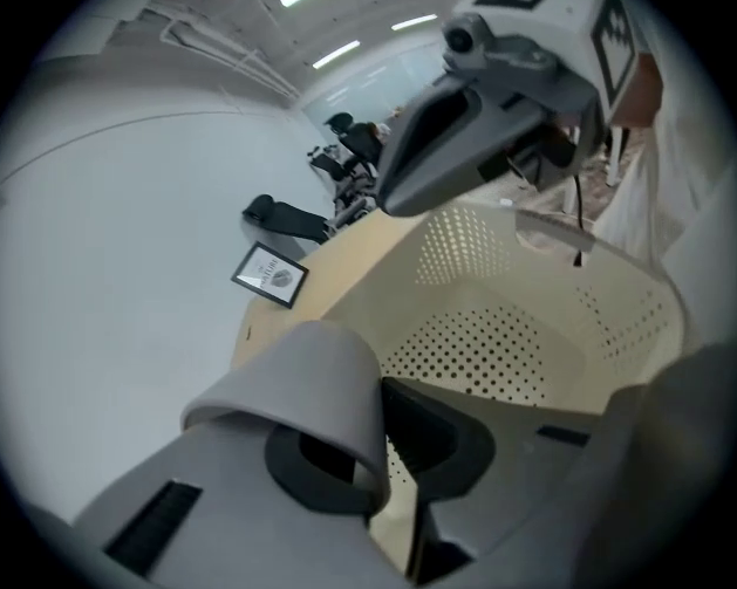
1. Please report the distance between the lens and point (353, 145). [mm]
~1396 millimetres
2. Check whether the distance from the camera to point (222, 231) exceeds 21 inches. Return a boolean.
true
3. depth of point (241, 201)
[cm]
~105.3 centimetres
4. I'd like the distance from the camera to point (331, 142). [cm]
~446.0 centimetres
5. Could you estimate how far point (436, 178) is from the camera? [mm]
~81 millimetres
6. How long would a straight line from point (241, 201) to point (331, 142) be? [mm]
~5329 millimetres
